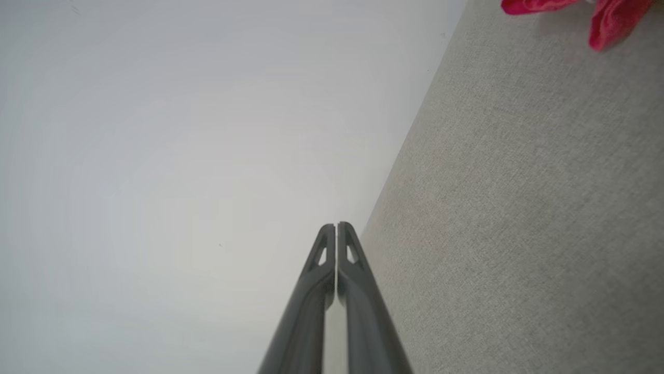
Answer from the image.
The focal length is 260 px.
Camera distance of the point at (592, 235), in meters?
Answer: 0.132 meters
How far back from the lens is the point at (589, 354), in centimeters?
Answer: 12.2 centimeters
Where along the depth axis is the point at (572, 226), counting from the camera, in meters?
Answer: 0.143 meters
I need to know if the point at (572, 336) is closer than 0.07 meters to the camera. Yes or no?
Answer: no
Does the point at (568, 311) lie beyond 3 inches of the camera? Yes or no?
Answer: yes
